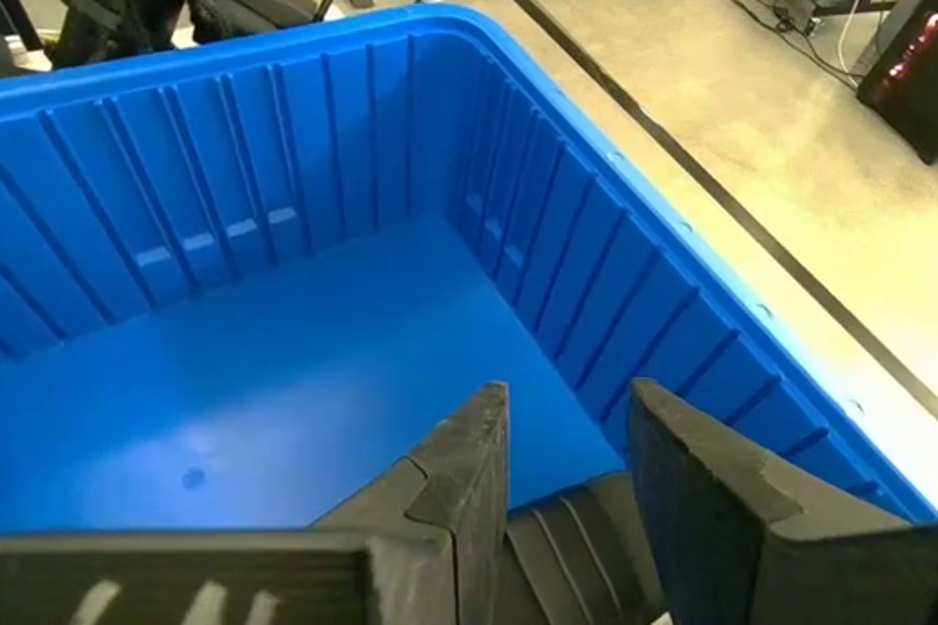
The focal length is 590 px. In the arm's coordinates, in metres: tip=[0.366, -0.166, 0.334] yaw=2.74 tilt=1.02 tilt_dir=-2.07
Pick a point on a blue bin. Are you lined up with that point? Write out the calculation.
Blue bin: at (286, 230)
Spot straight below the gripper: below the image
Offset right in the image ~ -0.161 m
Offset up in the image ~ 0.288 m
Image right, in the arm's axes = (cos(yaw), sin(yaw)) = (cos(2.74), sin(2.74)) = (-0.920, 0.391)
Image up, in the arm's axes = (-sin(yaw), cos(yaw)) = (-0.391, -0.920)
Move = offset right * image right + offset up * image up = -0.161 * (-0.920, 0.391) + 0.288 * (-0.391, -0.920) = (0.036, -0.328) m
Goal = tip + move = (0.366, -0.166) + (0.036, -0.328) = (0.402, -0.494) m
Length of the move = sqrt(0.036**2 + (-0.328)**2) = 0.330 m
Lined up (within 0.02 m)? 0.330 >= 0.02, so no
